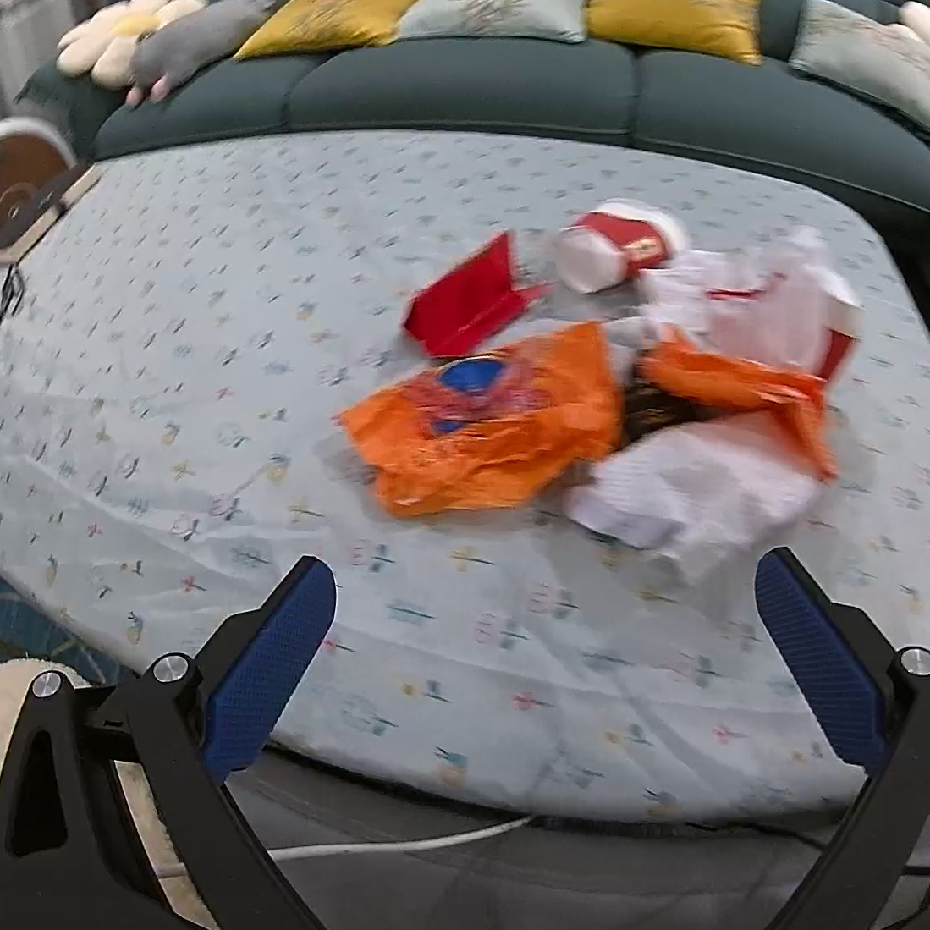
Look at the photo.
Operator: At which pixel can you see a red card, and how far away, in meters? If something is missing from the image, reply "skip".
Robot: column 468, row 307, 0.341 metres
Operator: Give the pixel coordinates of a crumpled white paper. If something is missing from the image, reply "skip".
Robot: column 692, row 498
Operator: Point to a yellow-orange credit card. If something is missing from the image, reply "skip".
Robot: skip
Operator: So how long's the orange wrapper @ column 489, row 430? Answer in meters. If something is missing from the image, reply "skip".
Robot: 0.139 metres
